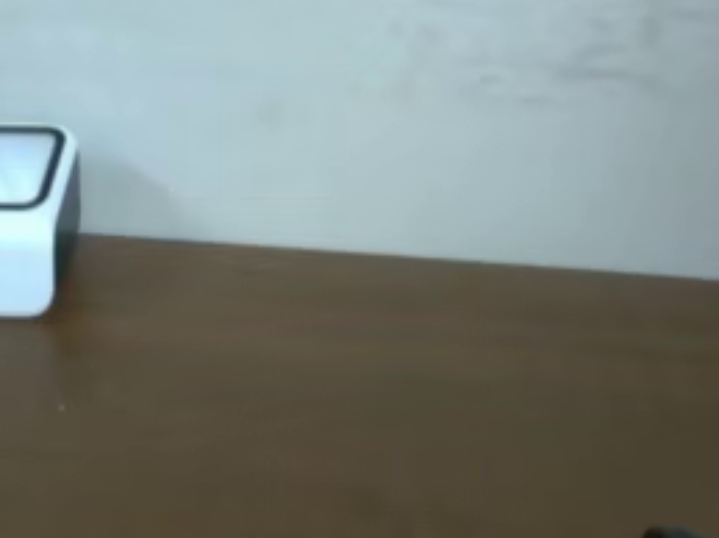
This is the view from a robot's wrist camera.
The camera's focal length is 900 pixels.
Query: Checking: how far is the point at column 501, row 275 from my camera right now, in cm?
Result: 64.2 centimetres
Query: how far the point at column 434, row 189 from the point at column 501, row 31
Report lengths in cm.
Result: 11.2 centimetres
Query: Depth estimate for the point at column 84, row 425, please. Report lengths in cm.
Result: 44.0 centimetres
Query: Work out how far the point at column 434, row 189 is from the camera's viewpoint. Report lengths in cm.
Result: 64.2 centimetres
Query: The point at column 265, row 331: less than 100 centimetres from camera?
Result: Yes
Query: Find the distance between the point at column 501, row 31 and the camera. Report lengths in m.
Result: 0.599 metres
